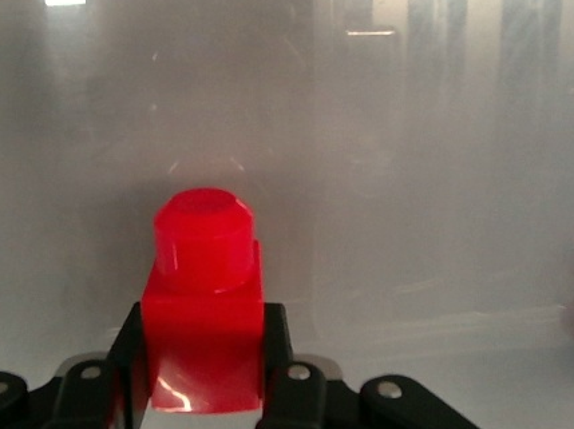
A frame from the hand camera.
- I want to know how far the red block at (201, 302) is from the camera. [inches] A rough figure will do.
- 5 inches.
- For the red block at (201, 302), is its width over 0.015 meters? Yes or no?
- Yes.
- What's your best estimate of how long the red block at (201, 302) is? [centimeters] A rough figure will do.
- 6 centimeters.
